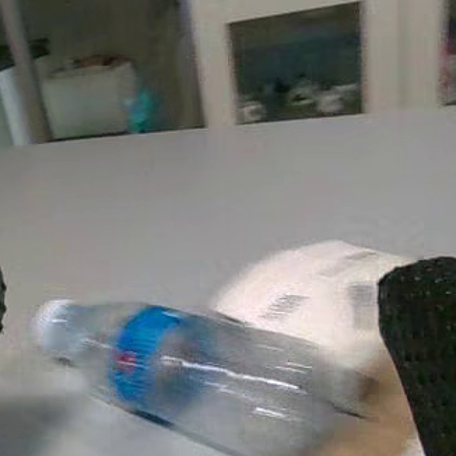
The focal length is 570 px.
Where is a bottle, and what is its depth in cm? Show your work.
Pixel: (241, 388)
Endpoints: (162, 423), (206, 318)
Size in the image = √((206 − 162)² + (423 − 318)²) = 114 px
Actual size ≈ 5.0 cm
Distance from the camera = focal length × actual size / size in the image = 570 × 5.0 / 114 = 25.0 cm
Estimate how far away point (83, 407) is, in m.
0.277
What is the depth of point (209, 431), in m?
0.232
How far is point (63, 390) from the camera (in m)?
0.292
